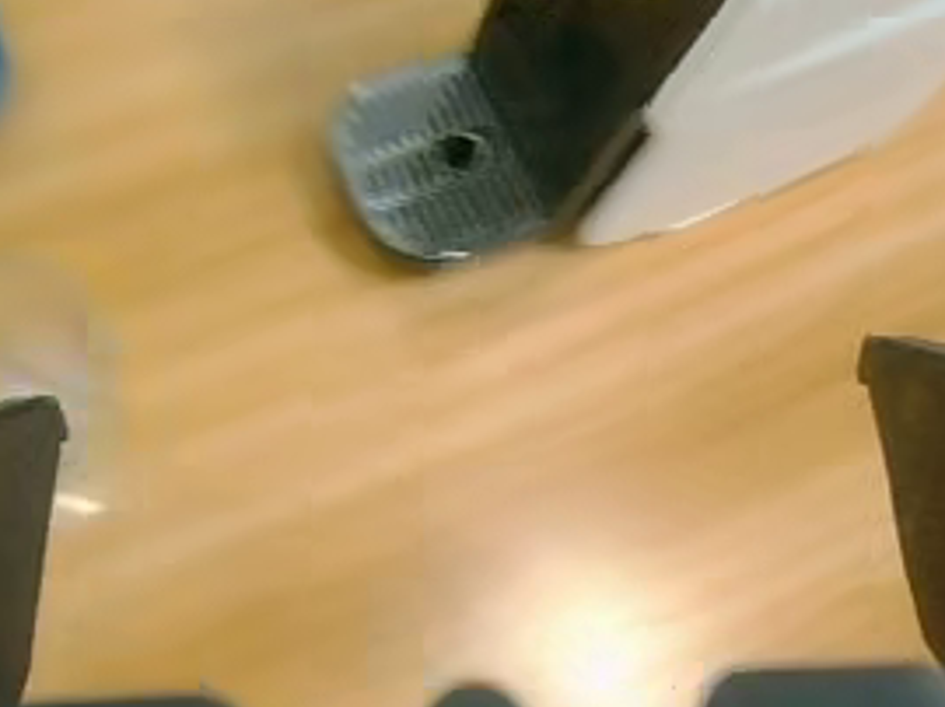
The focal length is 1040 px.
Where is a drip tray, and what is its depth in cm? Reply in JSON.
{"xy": [435, 180], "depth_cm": 42.5}
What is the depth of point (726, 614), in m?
0.444
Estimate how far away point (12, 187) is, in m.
0.406
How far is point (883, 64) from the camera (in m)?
0.387
